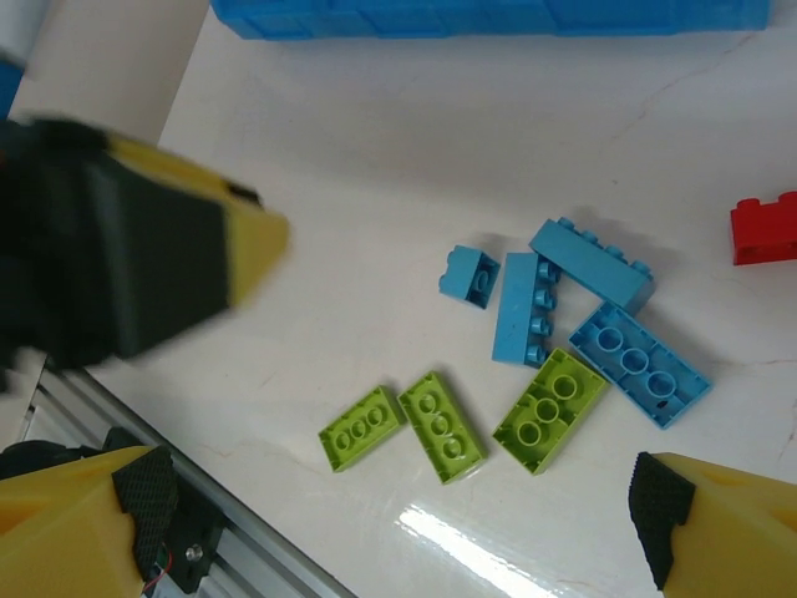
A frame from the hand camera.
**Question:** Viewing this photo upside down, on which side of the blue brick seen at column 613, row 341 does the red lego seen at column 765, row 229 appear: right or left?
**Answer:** left

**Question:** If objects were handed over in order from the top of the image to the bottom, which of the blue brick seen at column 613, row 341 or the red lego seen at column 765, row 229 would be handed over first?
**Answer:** the red lego

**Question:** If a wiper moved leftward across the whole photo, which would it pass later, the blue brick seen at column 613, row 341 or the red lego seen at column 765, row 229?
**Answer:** the blue brick

